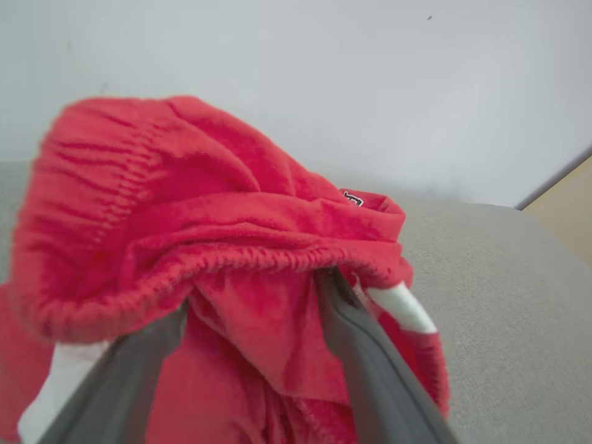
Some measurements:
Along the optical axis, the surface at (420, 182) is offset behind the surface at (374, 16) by 26.2 centimetres.
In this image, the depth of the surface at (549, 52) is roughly 49.0 centimetres.
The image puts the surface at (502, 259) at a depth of 35.3 centimetres.
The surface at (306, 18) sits 33.7 centimetres from the camera.
